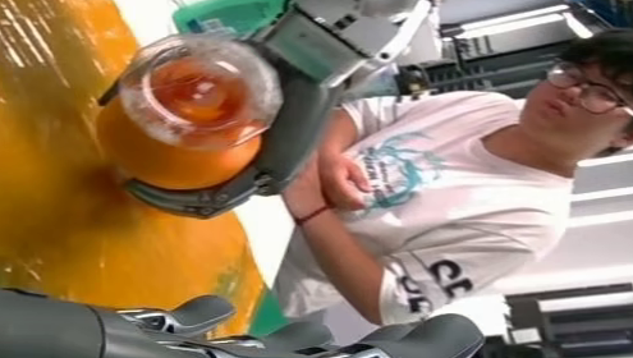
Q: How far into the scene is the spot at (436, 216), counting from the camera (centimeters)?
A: 91.6 cm
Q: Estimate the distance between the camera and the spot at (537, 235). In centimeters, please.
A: 90.9 cm
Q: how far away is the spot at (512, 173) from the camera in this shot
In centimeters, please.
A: 93.5 cm
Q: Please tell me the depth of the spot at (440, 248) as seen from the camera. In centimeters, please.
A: 92.4 cm
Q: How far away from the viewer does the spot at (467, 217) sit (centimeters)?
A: 91.0 cm
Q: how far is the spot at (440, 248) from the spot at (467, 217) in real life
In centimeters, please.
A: 6.6 cm
